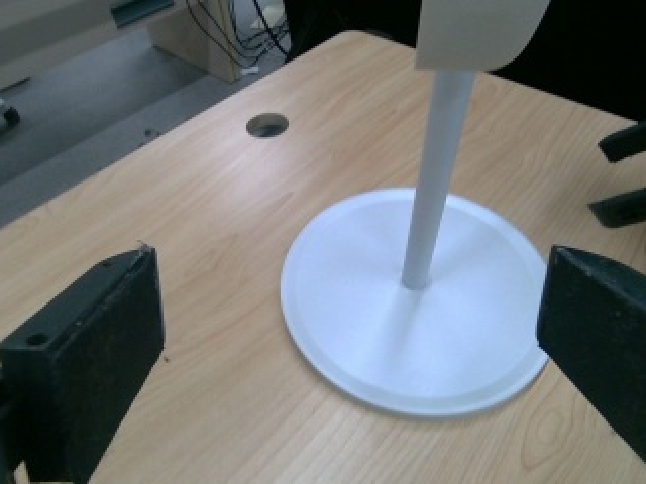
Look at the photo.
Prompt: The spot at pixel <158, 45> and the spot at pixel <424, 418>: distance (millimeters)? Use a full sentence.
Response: The spot at pixel <158, 45> and the spot at pixel <424, 418> sit about 2089 millimetres from each other.

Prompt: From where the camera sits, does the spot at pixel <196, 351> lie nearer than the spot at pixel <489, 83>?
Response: yes

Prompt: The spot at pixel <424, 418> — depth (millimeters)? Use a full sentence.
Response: The camera is separated from the spot at pixel <424, 418> by 285 millimetres.

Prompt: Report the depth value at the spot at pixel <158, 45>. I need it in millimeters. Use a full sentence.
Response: The camera's distance to the spot at pixel <158, 45> comes out to 1932 millimetres.

